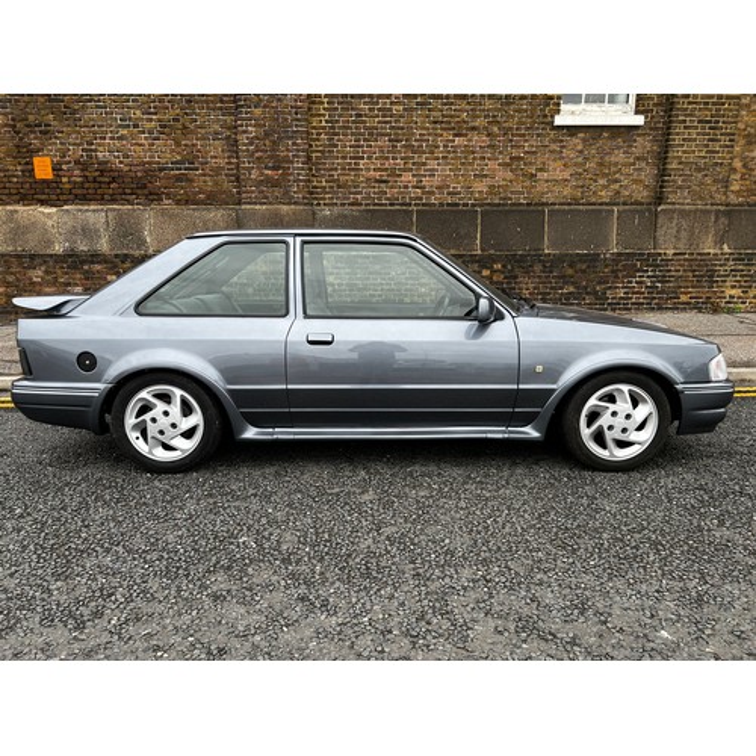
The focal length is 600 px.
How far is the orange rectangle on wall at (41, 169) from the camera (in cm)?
857.4
